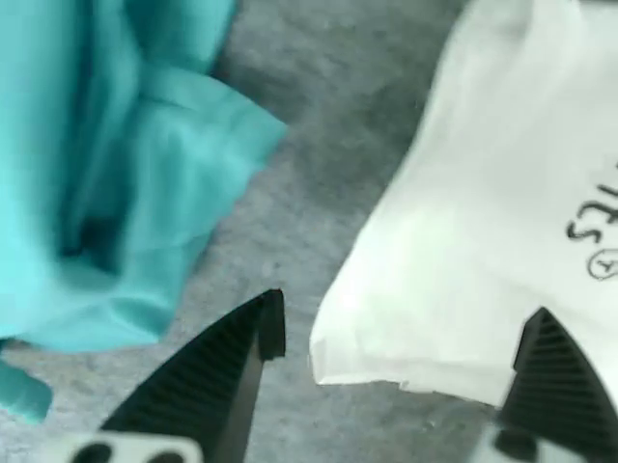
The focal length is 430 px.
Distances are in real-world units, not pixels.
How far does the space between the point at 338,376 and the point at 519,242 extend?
9.0cm

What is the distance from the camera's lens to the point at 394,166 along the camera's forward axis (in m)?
0.139

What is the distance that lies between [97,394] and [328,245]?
0.125 m

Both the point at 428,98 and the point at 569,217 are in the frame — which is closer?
the point at 428,98

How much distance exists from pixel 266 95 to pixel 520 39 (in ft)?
0.239

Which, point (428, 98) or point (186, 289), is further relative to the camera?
point (186, 289)

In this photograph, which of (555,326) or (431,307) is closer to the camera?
(555,326)

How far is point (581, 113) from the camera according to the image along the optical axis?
0.133 metres

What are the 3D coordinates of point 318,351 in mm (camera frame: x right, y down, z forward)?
(4, 50, 181)

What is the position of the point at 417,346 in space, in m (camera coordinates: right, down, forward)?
(0.045, 0.048, 0.181)

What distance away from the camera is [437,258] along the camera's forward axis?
0.158 m

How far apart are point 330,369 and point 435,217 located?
3.13 inches

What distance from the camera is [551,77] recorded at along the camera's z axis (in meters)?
0.127

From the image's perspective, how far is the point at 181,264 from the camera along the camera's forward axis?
0.464 ft

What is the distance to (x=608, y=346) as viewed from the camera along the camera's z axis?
17.0 centimetres

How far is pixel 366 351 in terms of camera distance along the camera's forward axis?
182mm

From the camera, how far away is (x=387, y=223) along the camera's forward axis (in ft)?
0.493
